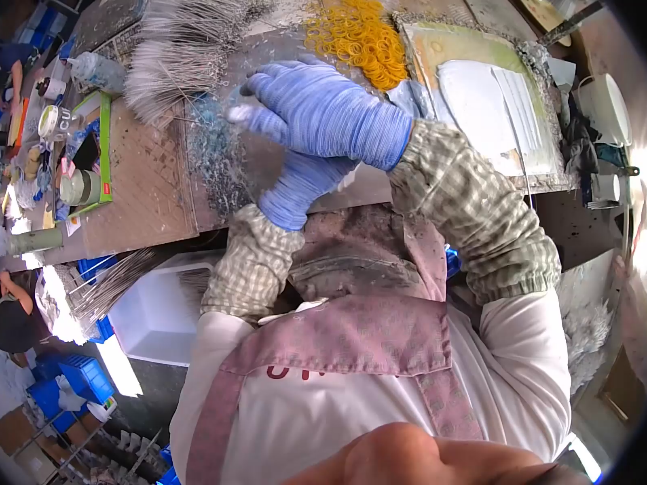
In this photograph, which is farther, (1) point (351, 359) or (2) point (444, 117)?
(2) point (444, 117)

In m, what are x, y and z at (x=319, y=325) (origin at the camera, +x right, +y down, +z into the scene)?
(-0.003, 0.085, 0.246)

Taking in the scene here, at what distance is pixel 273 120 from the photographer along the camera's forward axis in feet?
0.608

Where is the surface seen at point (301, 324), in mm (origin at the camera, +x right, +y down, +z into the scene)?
(-22, 88, 254)

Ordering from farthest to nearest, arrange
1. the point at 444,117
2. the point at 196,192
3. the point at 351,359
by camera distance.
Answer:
the point at 196,192 > the point at 444,117 > the point at 351,359

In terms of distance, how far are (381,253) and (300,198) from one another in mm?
221

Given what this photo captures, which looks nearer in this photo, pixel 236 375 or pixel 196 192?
pixel 236 375

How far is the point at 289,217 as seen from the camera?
285 mm

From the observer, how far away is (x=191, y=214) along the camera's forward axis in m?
0.430

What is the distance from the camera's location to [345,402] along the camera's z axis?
17.9cm

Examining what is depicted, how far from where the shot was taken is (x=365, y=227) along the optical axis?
0.486m

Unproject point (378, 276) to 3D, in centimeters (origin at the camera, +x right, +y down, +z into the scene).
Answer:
(8.5, 5.3, 37.9)

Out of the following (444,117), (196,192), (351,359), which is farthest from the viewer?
(196,192)

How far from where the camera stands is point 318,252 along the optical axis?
18.68 inches

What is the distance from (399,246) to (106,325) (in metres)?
1.101

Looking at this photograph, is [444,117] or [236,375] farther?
[444,117]

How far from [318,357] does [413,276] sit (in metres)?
0.262

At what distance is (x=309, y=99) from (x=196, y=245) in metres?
0.750

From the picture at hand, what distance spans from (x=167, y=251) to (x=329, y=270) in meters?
0.610

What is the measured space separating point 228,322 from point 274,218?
141 mm

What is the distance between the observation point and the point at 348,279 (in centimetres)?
36.8

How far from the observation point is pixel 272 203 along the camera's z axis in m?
0.282

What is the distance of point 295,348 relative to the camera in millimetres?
226
